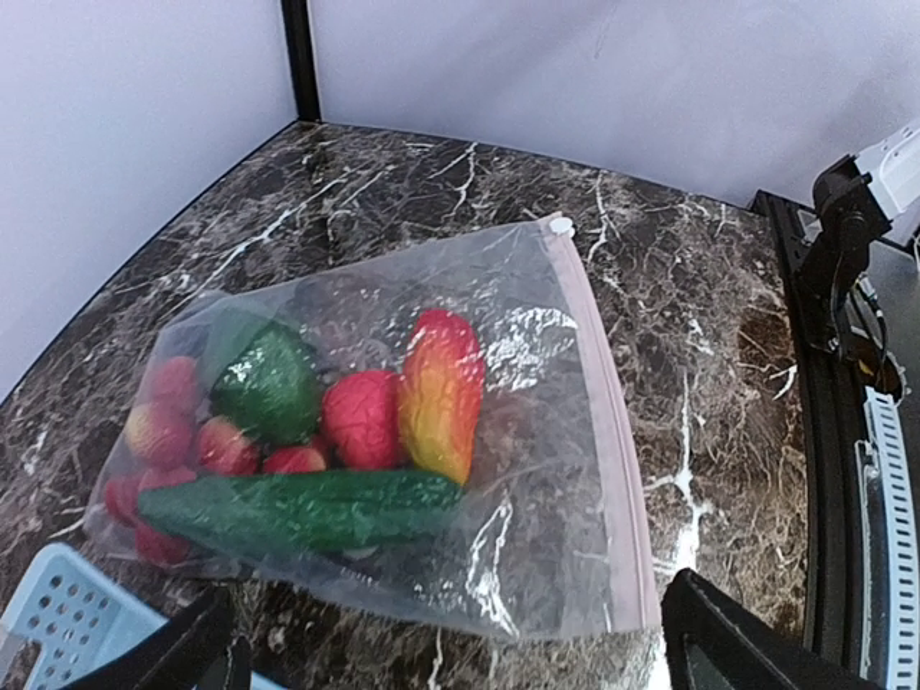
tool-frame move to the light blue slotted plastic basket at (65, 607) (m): left 0.228, down 0.135, forward 0.058
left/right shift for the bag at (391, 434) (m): left 0.036
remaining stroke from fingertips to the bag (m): 0.174
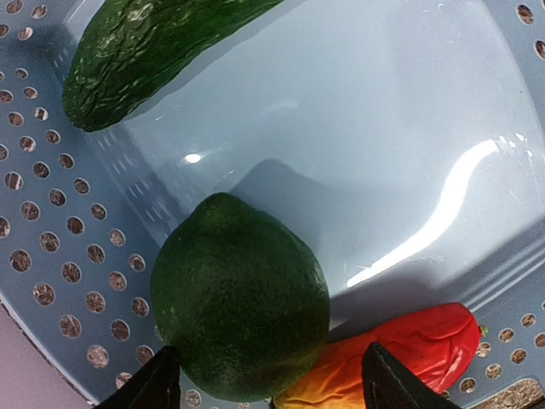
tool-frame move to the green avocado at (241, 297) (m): left 0.009, up 0.031, back 0.001
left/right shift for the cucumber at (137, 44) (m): left 0.044
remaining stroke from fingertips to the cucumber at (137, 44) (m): 0.031
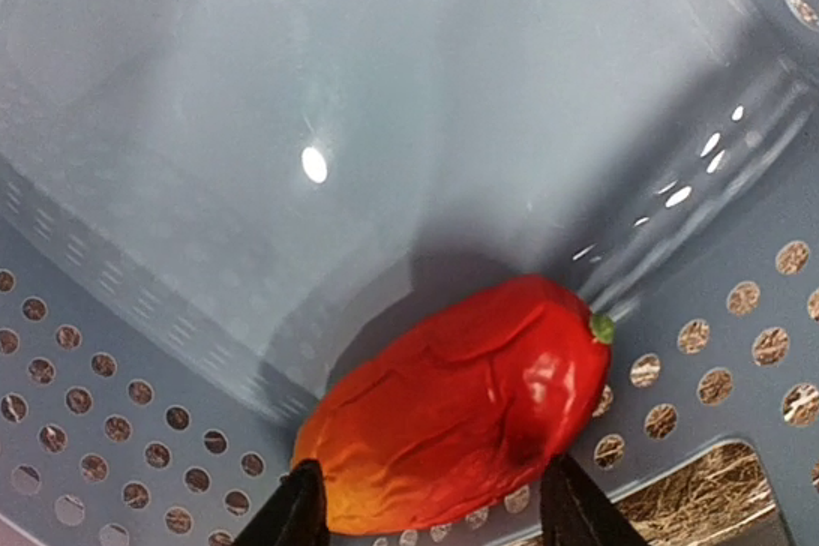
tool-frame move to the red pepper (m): right 0.004, up 0.009, forward 0.010
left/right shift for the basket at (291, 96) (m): left 0.032
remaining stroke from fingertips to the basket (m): 0.048
